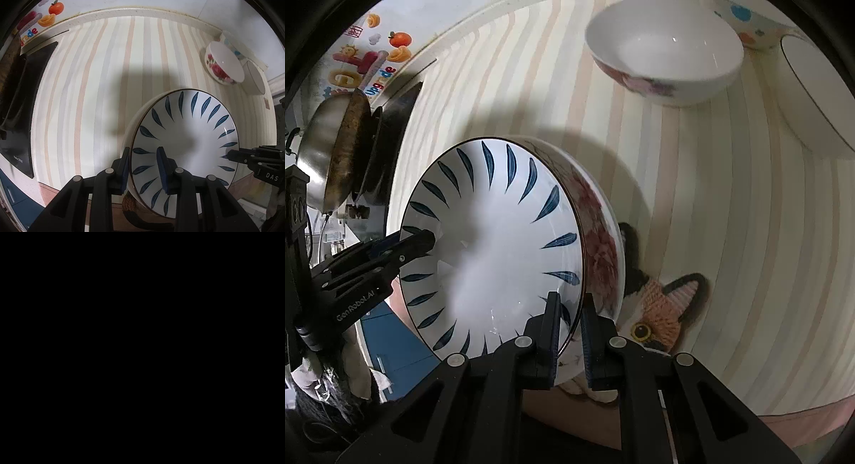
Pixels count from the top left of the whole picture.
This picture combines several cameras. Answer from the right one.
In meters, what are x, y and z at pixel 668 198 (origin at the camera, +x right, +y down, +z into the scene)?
(0.072, -0.031, 0.145)

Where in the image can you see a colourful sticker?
[367,68]

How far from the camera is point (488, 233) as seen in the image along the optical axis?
0.534 ft

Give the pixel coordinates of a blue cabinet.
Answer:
[396,346]

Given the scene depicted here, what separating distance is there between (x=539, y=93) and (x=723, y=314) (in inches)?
10.14

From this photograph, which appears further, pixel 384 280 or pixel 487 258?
pixel 487 258

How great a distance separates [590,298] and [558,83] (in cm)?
19.8

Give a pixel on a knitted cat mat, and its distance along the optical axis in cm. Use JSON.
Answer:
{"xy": [663, 314], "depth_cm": 14.6}

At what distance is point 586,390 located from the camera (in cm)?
16.9

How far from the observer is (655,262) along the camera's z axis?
149 millimetres

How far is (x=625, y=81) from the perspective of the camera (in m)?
0.11

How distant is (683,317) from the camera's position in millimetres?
140

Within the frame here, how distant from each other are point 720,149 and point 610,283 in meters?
0.13

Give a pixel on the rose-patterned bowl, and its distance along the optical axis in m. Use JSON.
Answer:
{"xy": [600, 246], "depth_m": 0.114}

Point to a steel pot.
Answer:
(324, 141)

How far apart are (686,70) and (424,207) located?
0.873ft

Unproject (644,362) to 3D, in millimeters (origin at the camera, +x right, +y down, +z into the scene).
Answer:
(26, 41, 63)

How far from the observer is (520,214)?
0.492 feet

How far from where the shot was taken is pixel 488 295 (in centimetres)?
16.3

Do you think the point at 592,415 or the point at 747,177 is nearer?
the point at 747,177

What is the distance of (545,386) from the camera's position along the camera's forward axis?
0.06 meters

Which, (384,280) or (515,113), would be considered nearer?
(384,280)

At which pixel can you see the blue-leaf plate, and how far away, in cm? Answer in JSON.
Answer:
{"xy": [495, 246], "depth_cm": 16.1}
